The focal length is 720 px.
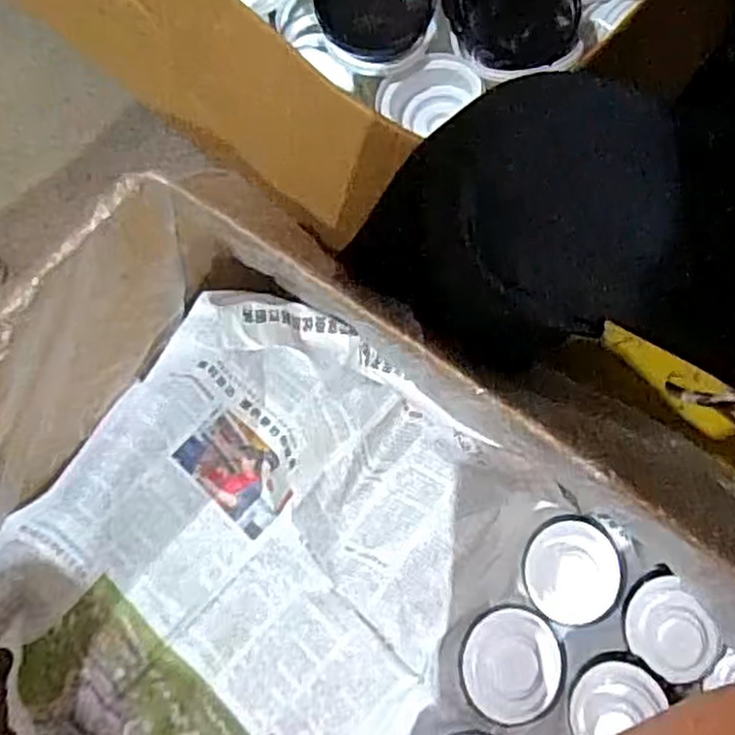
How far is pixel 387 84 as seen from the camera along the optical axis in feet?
1.703

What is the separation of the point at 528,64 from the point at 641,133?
15.6 centimetres

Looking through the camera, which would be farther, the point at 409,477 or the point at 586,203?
the point at 409,477

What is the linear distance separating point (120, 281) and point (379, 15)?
270 millimetres

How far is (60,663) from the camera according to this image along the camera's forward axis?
2.357 feet

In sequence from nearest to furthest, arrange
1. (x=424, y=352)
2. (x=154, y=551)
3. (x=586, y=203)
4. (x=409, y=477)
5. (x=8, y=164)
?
(x=424, y=352), (x=586, y=203), (x=409, y=477), (x=154, y=551), (x=8, y=164)

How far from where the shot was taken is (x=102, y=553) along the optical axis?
28.92 inches

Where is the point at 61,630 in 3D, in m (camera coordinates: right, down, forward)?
(-0.239, 0.202, 0.725)

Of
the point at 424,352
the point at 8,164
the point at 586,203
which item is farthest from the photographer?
the point at 8,164

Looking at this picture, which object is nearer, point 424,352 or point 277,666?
point 424,352

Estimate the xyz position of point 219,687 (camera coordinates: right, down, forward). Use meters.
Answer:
(-0.110, 0.252, 0.711)

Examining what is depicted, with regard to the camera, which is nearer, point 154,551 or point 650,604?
point 650,604

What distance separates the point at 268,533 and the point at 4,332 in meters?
0.305

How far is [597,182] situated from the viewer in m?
0.583

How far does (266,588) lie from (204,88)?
1.426 ft

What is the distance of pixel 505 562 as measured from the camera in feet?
2.253

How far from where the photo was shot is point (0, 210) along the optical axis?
89.8 cm

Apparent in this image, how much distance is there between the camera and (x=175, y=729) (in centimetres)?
70.6

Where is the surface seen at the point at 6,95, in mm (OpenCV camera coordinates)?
(-434, -346, 942)

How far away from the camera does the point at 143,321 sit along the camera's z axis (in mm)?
626

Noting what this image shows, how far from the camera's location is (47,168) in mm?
929

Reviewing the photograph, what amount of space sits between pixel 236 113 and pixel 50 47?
507 mm

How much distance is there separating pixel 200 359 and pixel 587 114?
40.9cm
